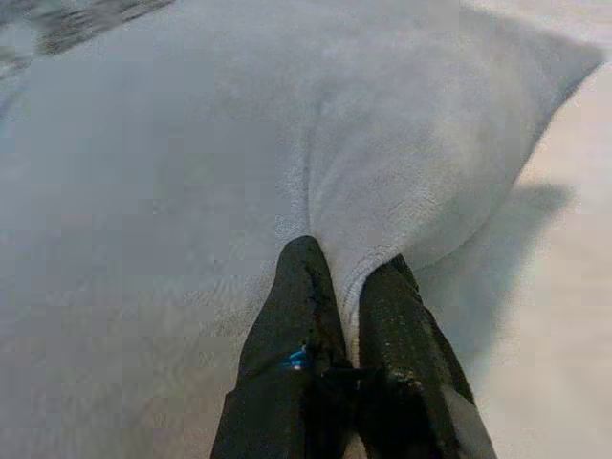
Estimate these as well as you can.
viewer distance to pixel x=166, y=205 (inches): 4.6
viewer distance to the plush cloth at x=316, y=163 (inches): 4.4
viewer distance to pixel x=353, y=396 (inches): 2.6
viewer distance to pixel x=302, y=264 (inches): 3.0
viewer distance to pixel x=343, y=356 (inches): 2.6
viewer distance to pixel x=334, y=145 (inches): 4.3
